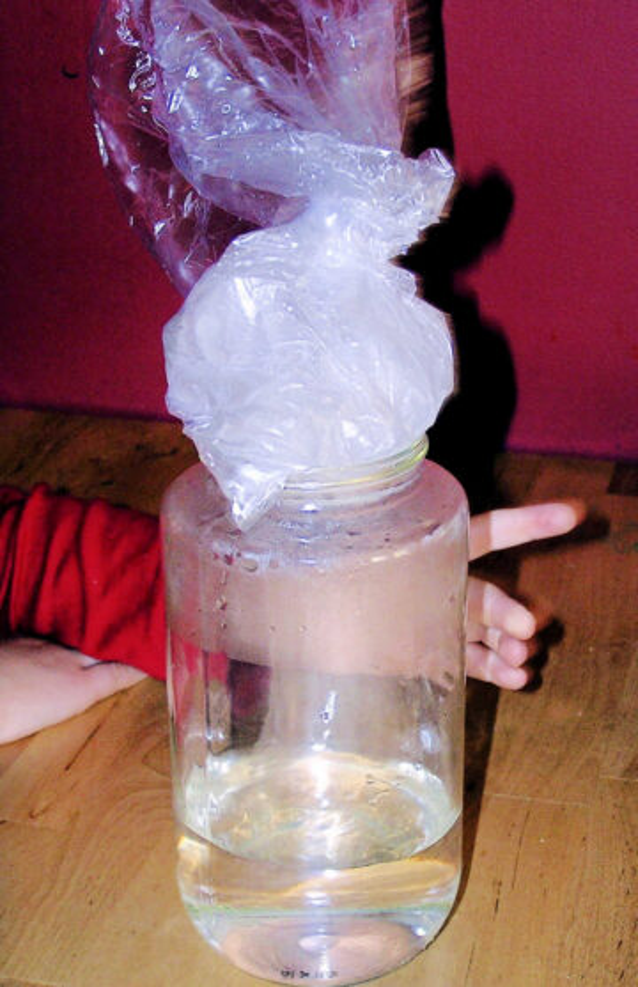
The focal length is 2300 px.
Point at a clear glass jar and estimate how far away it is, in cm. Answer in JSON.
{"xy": [318, 714], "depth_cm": 87.4}
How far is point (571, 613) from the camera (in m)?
1.052
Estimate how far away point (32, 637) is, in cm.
105.2
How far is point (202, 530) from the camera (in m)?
0.797
